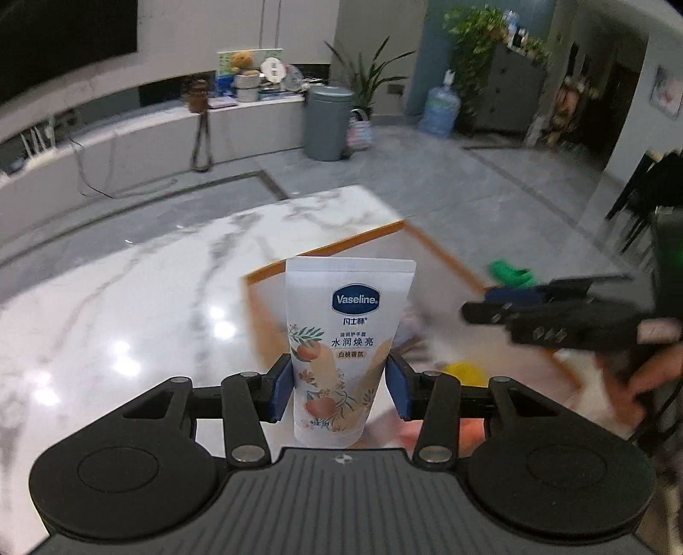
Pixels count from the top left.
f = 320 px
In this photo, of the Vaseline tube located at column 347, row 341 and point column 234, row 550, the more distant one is the Vaseline tube located at column 347, row 341.
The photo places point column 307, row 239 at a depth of 51.0 cm.
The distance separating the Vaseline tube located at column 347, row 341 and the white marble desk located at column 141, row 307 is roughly 37.4 cm.
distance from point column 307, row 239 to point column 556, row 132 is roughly 437.2 cm
